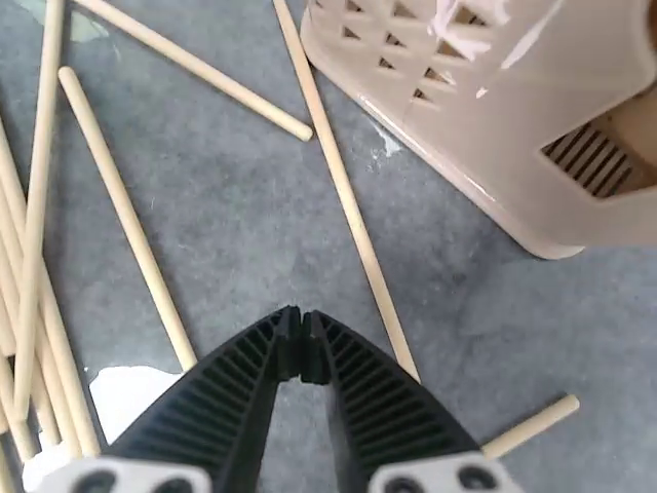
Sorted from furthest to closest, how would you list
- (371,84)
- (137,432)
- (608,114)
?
1. (371,84)
2. (608,114)
3. (137,432)

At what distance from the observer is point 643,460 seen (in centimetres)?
18.5

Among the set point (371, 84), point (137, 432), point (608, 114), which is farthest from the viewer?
point (371, 84)

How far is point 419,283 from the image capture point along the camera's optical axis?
187mm

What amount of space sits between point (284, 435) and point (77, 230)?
11.4 cm

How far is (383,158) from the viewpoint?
19.0 cm

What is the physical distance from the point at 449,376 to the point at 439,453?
4.21 inches

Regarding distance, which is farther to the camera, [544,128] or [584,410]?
[584,410]

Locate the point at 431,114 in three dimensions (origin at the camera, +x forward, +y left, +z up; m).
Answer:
(0.160, -0.032, 0.046)

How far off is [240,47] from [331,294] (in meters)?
0.107

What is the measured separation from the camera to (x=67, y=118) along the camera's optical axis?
0.185 m

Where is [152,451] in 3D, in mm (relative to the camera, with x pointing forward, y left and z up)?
(80, 32, -35)

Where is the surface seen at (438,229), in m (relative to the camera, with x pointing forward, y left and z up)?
(0.189, -0.041, 0.007)

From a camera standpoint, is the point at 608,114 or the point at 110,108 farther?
the point at 110,108

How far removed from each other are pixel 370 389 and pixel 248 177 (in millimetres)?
114

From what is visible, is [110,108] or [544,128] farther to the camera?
[110,108]

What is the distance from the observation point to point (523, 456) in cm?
18.3

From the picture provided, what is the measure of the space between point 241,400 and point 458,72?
10.1 centimetres

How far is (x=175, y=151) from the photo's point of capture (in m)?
0.186

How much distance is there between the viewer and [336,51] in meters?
0.175

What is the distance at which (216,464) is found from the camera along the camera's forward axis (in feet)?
0.260

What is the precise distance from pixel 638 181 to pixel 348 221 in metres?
0.098

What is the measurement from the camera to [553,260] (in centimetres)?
19.0
